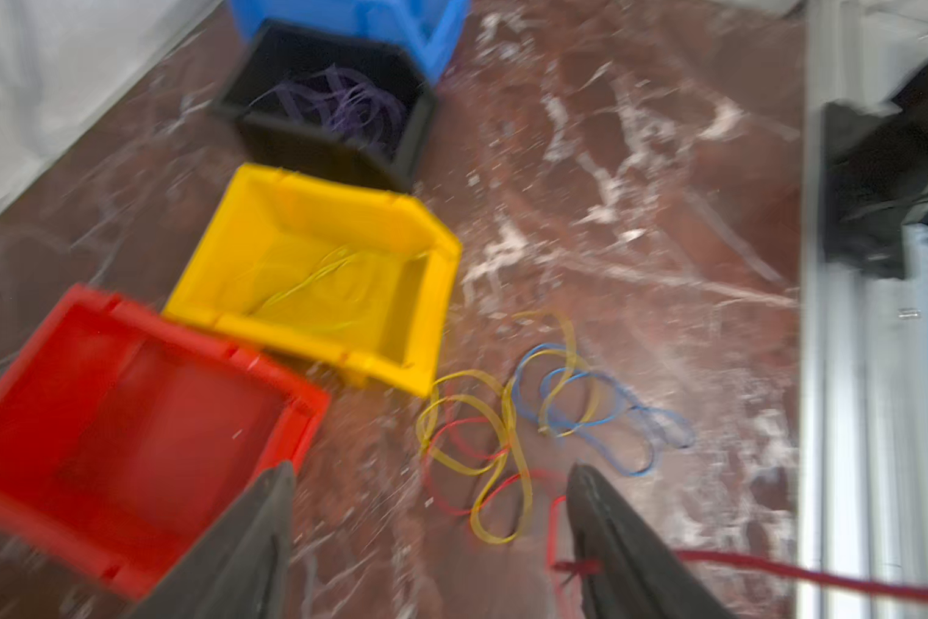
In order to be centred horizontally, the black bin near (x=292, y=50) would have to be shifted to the right.
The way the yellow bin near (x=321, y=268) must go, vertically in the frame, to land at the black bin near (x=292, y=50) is up.
